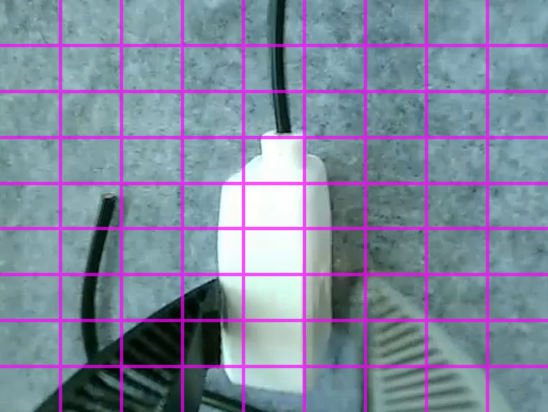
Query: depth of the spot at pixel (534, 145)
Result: 12.2 cm
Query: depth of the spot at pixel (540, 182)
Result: 12.3 cm
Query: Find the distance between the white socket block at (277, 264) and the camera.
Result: 11.6 cm
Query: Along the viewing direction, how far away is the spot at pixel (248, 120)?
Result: 15.1 cm
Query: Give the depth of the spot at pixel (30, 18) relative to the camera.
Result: 17.8 cm
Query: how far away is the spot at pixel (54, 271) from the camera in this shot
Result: 20.1 cm
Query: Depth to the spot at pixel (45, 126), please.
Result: 18.6 cm
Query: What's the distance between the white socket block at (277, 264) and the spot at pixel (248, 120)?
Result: 5.1 cm
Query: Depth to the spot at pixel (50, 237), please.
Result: 19.8 cm
